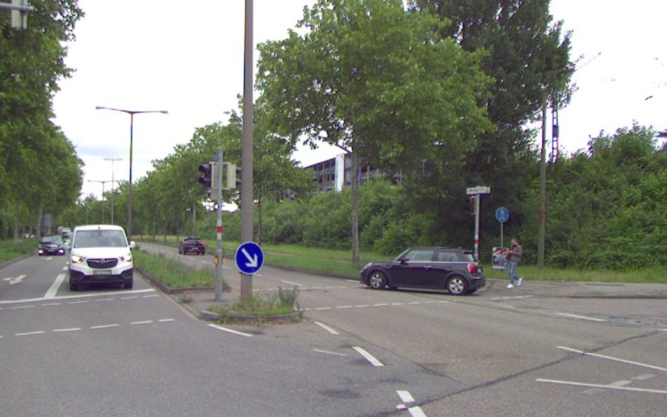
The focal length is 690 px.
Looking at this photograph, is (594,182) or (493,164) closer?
(594,182)

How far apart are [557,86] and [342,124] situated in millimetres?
11723

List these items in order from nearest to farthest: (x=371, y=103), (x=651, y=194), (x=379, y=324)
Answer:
1. (x=379, y=324)
2. (x=371, y=103)
3. (x=651, y=194)

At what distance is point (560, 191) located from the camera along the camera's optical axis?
42.2 meters

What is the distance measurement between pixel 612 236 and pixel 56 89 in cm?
2534

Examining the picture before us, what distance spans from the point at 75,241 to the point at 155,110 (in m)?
31.3

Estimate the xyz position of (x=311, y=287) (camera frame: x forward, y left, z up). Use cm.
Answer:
(2164, 72, -237)

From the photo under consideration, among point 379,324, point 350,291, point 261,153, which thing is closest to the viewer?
point 379,324

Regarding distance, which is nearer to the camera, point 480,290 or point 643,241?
point 480,290

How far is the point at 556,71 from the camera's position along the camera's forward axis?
38126mm

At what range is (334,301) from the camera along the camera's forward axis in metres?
17.4

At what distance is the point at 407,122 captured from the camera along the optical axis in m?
27.9

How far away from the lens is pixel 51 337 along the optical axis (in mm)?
9835

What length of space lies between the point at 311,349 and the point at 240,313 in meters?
3.08

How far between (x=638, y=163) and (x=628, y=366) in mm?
32685

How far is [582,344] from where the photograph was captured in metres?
11.4

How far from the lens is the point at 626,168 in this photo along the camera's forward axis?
39.6m

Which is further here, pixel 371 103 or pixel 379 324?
pixel 371 103

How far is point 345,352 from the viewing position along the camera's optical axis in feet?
31.1

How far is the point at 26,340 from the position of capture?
374 inches

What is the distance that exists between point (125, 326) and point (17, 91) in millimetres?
19739

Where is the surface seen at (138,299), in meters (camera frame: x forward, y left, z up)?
(15.84, 4.60, -2.08)

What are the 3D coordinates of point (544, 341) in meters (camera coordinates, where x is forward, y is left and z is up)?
(11.57, -3.25, -2.01)
